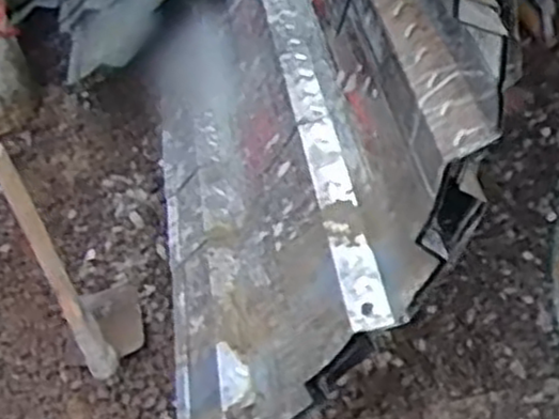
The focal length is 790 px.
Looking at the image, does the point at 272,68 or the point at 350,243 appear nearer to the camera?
the point at 350,243

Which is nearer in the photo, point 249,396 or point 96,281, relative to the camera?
point 249,396

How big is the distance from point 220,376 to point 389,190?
431mm

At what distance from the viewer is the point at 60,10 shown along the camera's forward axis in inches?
83.02

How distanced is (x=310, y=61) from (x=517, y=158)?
2.545ft

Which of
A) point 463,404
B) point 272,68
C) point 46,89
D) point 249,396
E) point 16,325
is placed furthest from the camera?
point 46,89

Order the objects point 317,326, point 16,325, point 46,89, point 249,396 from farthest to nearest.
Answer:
point 46,89 → point 16,325 → point 249,396 → point 317,326

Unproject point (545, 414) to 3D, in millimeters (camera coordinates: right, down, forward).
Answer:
(519, 399, 1548)

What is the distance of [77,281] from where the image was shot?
1.801 metres

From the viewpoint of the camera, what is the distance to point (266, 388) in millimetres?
1246

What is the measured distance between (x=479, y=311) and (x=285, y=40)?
727 millimetres

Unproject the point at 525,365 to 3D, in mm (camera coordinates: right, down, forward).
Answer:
(506, 320, 1634)

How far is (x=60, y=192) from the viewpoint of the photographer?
201.8 centimetres

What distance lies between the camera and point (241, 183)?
5.015ft

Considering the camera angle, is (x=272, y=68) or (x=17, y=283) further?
(x=17, y=283)

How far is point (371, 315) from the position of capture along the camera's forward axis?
105.6cm

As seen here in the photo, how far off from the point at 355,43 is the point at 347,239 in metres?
0.292

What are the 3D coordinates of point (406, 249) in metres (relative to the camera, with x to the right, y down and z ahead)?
(0.166, 0.052, 1.035)

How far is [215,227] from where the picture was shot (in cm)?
149.7

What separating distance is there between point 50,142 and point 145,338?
2.139 ft

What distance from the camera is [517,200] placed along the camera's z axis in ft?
6.269

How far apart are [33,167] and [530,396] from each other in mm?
1296

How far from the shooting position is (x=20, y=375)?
1668mm
